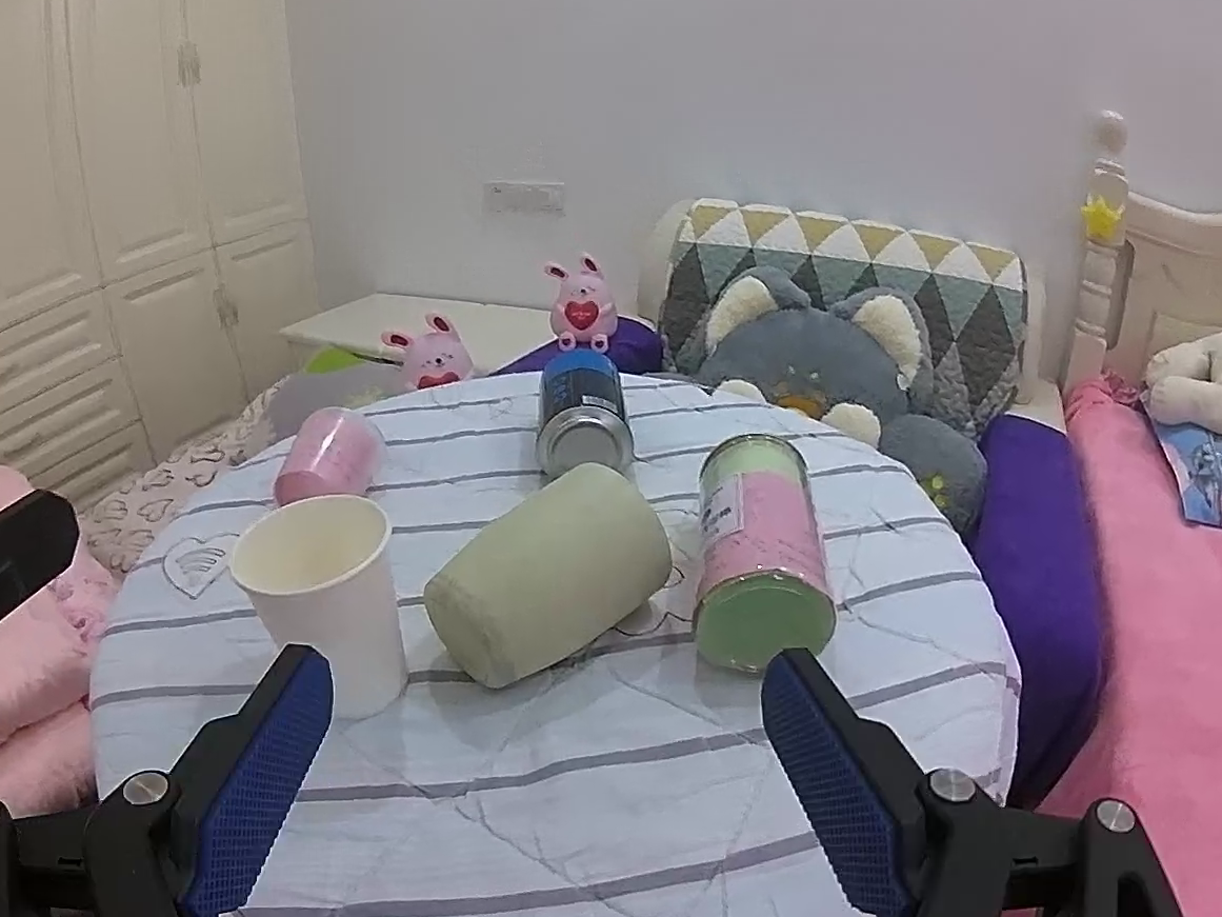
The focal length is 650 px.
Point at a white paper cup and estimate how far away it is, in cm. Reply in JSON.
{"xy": [327, 598], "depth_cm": 23.6}
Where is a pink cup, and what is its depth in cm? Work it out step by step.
Pixel: (327, 456)
Edges: (291, 447), (372, 482)
Apparent span = √((372 − 291)² + (482 − 447)²) = 88 px
Physical span ≈ 5.9 cm
Depth = focal length × physical span / apparent span = 650 × 5.9 / 88 = 43.6 cm
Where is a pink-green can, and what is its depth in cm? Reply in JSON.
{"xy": [762, 556], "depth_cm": 26.8}
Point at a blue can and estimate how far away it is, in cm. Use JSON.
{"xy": [583, 414], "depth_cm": 41.9}
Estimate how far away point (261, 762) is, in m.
0.08
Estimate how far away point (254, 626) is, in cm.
33.4
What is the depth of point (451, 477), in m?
0.47
